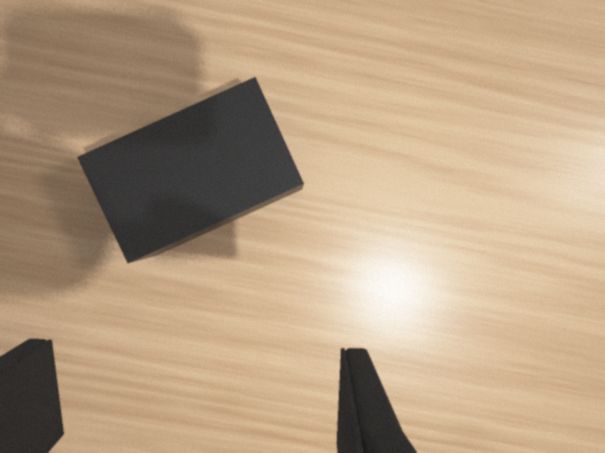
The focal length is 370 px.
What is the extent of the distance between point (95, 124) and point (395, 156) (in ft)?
0.533

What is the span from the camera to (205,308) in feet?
0.663

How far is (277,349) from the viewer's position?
0.204 metres

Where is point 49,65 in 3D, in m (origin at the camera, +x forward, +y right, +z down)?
(0.197, -0.134, -0.085)

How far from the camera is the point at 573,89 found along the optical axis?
8.02 inches

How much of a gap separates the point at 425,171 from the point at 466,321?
0.282ft

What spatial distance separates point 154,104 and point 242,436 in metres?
0.187

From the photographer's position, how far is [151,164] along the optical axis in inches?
6.46

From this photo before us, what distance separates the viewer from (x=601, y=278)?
20.7 cm

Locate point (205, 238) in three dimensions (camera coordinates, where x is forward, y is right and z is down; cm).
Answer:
(20.1, -5.2, 0.6)

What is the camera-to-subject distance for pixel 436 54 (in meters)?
0.202

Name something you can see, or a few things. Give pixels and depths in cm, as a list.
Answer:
- block [192, 172]: 16.4 cm

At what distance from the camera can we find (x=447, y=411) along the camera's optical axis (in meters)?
0.207

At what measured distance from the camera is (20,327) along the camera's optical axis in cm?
20.0

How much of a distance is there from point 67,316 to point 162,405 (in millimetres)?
70
